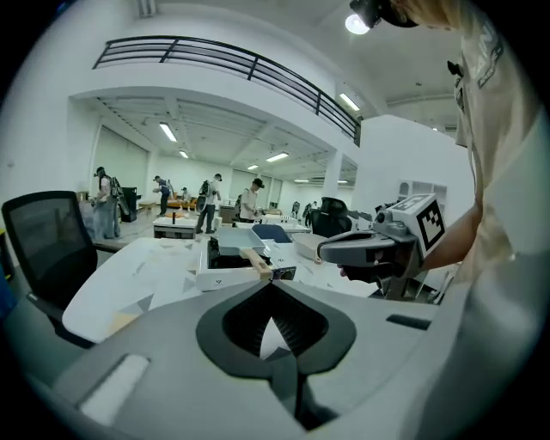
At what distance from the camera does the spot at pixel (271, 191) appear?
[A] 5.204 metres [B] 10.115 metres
[A] 5.204 metres
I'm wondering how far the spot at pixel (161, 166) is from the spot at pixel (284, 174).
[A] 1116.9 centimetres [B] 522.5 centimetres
[B] 522.5 centimetres
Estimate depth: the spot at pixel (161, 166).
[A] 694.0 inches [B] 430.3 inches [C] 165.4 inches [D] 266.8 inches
[C] 165.4 inches
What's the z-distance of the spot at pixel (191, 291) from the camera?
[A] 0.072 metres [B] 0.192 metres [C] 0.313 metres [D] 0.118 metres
[C] 0.313 metres
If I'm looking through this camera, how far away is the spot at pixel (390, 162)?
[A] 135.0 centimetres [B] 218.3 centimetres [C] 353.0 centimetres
[B] 218.3 centimetres
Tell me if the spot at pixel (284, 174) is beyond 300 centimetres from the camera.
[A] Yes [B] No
[A] Yes
